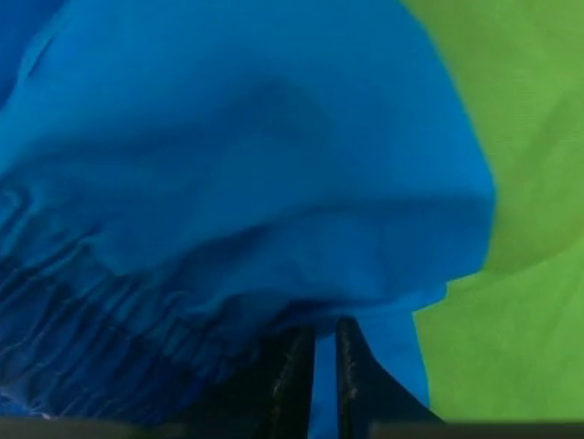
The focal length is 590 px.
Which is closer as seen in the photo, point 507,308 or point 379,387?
point 379,387

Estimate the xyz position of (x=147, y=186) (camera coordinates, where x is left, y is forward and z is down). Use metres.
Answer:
(0.028, 0.118, -0.006)

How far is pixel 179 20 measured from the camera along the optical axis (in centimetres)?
11.7

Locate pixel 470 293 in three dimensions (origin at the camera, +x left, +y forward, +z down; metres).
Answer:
(-0.049, 0.154, 0.020)

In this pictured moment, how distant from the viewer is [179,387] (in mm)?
121

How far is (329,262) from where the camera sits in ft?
0.437

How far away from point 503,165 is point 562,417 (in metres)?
0.081

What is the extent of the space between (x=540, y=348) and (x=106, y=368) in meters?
0.118

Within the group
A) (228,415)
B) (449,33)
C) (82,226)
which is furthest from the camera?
(449,33)

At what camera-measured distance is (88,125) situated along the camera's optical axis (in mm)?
113

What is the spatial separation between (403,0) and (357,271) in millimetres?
62

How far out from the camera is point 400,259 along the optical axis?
5.55 inches

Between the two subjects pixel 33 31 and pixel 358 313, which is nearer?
pixel 33 31

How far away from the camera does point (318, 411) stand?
138 mm

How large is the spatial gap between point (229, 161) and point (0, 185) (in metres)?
0.042

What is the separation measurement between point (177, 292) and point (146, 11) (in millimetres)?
55

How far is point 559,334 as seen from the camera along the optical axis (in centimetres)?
16.3

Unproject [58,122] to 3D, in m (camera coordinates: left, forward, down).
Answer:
(0.042, 0.111, -0.017)

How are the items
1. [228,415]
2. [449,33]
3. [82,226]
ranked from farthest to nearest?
[449,33]
[82,226]
[228,415]

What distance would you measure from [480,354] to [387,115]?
7.3 centimetres

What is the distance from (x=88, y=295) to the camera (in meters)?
0.114

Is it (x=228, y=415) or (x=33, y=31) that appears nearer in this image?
(x=228, y=415)

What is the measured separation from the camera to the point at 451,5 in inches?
5.36
